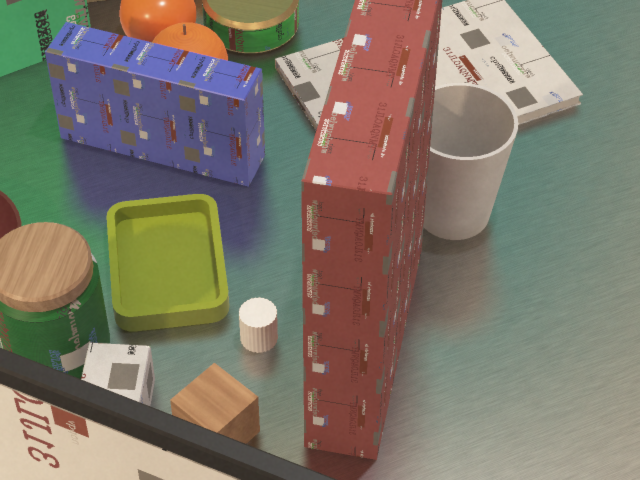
Is the distance from the camera to the box at pixel (365, 220) greater than the distance to the cup at pixel (466, 179)? Answer in JSON. Answer: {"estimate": false}
Is the distance from the camera to point (7, 15) greater than the distance to the cap at pixel (258, 325)? Answer in JSON. Answer: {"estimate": true}
Is the distance from the camera to point (399, 53) greater than the distance to point (147, 71)? Answer in JSON. Answer: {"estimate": false}
30 inches — is point (299, 323) closer than that to the camera? Answer in JSON. Answer: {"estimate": false}
Point (162, 294) — depth? [inches] Answer in JSON. Answer: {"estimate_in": 43.5}
Work out how far the box at pixel (365, 220) is from the cap at pixel (258, 325). [inches] Answer in JSON. Answer: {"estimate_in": 9.6}
depth of point (136, 127)
[inches] Answer in JSON. Answer: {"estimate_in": 46.2}
